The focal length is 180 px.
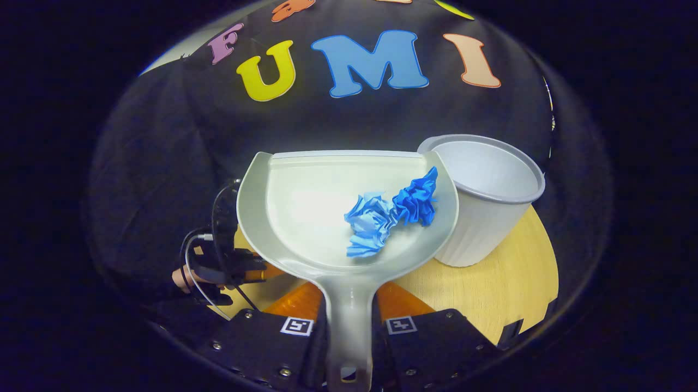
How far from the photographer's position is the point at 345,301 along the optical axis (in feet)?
0.32

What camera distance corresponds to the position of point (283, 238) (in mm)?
156

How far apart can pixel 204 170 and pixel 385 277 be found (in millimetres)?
949

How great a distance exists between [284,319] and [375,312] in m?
0.05

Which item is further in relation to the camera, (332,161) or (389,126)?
(389,126)

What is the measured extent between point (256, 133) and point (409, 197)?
27.58 inches

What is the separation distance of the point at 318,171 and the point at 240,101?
66.1cm

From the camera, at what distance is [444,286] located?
0.20 m

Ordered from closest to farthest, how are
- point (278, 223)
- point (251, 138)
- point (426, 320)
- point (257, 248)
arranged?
point (426, 320) < point (257, 248) < point (278, 223) < point (251, 138)

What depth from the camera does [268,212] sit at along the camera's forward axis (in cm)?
16.6

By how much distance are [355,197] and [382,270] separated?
0.272 ft

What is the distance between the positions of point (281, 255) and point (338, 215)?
0.07 meters

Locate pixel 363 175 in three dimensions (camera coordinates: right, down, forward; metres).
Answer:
(0.014, -0.029, 0.180)

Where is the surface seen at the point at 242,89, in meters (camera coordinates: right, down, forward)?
(-0.424, -0.500, 0.450)

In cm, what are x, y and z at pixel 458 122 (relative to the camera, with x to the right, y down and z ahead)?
(40.2, -33.0, 49.5)

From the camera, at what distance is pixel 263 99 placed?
49.1cm

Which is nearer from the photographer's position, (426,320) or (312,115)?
(426,320)

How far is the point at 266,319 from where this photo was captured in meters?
0.06

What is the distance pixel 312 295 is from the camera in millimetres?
100

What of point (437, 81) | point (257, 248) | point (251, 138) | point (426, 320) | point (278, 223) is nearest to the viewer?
point (426, 320)

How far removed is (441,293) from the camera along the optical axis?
192mm

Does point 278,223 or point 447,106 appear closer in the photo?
point 278,223

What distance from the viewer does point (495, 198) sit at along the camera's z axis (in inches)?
4.53
